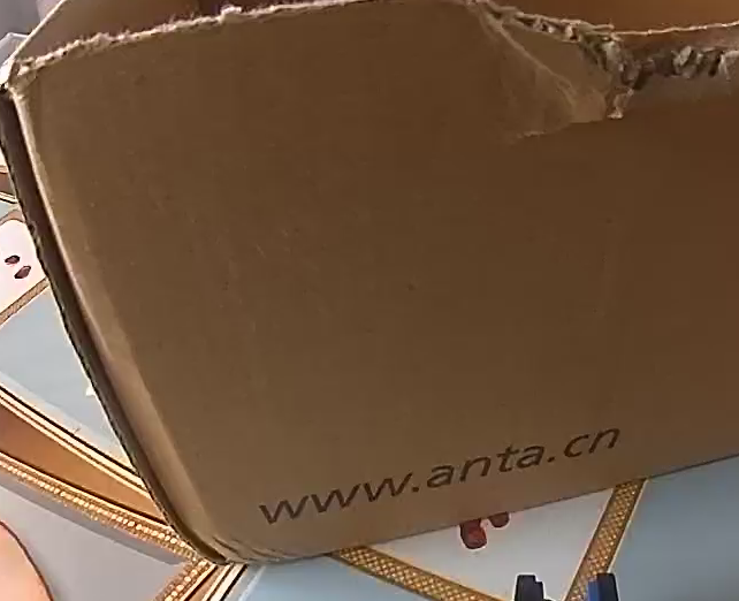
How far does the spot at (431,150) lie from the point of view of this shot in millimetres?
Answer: 92 mm
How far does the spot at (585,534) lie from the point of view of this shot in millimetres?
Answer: 147 mm
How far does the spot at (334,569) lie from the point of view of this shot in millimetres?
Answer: 148 mm
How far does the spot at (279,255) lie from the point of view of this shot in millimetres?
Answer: 99 mm
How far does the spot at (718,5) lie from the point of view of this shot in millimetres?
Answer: 296 mm
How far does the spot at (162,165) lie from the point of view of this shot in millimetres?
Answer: 87 mm
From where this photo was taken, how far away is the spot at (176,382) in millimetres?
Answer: 111 mm
